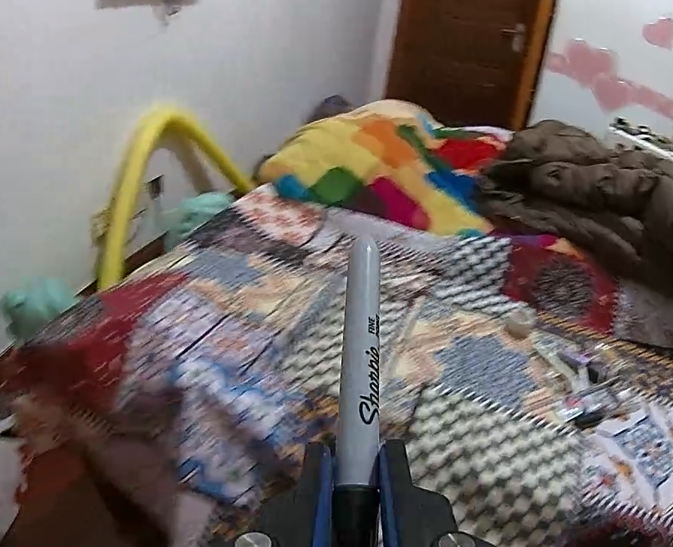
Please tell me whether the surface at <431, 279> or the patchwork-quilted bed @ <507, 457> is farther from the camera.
That would be the surface at <431, 279>.

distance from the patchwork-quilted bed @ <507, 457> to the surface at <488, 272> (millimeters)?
Best guess: 393 millimeters.

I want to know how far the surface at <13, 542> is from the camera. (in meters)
Close to 0.635 meters.

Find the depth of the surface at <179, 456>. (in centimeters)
Estimated at 39.6 centimeters.

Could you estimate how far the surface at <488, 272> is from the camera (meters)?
Maybe 0.752 meters.

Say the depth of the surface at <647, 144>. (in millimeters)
Roughly 1633 millimeters.

